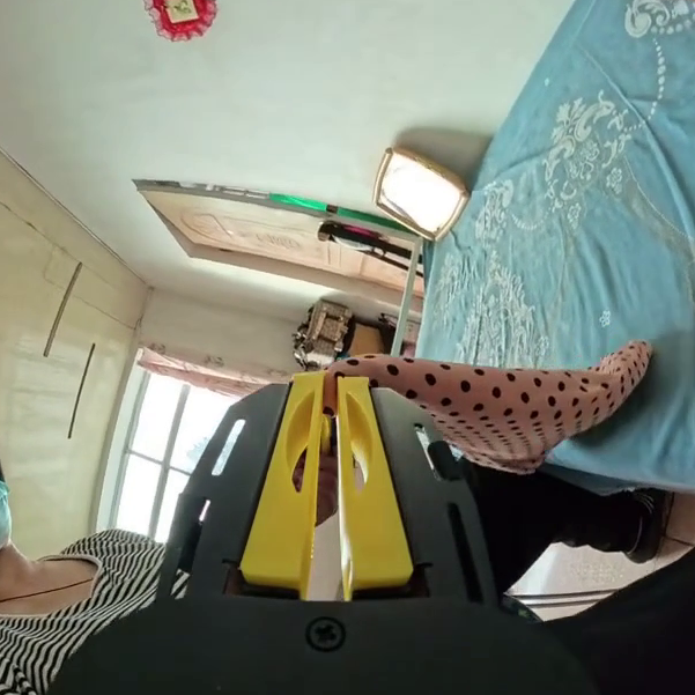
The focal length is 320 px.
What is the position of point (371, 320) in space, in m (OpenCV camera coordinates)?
(0.269, -0.295, 3.565)

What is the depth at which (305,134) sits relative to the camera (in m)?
1.38

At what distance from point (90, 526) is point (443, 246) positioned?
5.38 m

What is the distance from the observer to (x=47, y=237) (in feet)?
6.99

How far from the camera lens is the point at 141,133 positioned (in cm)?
142.3

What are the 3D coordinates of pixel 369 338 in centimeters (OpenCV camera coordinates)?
(23.6, -10.2, 345.9)

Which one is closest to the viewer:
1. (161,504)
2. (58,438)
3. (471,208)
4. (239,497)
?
(239,497)

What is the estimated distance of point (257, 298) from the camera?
381.3cm

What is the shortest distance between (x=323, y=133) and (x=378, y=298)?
1815 millimetres

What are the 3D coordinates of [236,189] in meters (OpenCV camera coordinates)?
(-0.689, -1.034, 1.892)

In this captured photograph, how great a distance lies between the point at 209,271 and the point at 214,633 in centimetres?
367.1

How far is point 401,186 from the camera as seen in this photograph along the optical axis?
1.49 m

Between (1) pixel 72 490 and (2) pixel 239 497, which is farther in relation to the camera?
(1) pixel 72 490

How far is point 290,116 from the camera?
50.26 inches

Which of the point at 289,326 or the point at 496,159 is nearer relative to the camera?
the point at 496,159

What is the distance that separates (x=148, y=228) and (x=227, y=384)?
2.14 meters

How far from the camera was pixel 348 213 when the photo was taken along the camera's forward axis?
6.263 ft

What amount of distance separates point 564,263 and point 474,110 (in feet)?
2.82

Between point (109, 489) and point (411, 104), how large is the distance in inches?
212.23

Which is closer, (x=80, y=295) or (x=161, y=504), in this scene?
(x=80, y=295)

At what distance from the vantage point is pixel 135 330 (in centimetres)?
395.4

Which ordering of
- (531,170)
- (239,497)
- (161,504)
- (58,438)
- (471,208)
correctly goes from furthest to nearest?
(161,504), (58,438), (471,208), (531,170), (239,497)

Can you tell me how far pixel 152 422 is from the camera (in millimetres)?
3993
